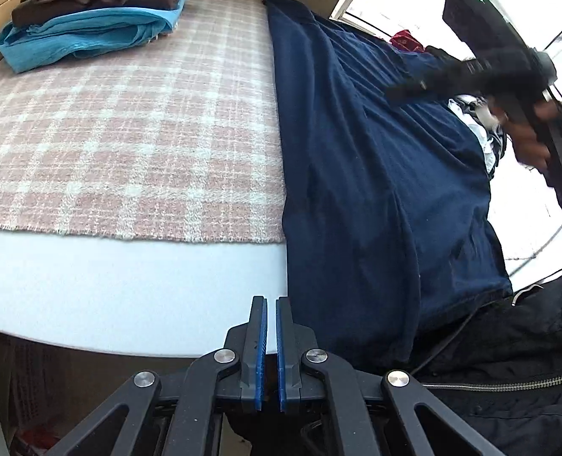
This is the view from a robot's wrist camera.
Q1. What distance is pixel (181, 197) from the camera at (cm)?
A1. 16.4 centimeters

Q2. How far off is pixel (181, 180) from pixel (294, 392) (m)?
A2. 0.150 meters

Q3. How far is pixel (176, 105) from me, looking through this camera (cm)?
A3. 19.7 centimeters

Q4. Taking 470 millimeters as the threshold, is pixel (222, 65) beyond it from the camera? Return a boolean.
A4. False

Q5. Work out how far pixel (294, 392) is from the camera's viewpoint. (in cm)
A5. 6.4 centimeters

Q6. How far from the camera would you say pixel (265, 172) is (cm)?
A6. 19.8 centimeters

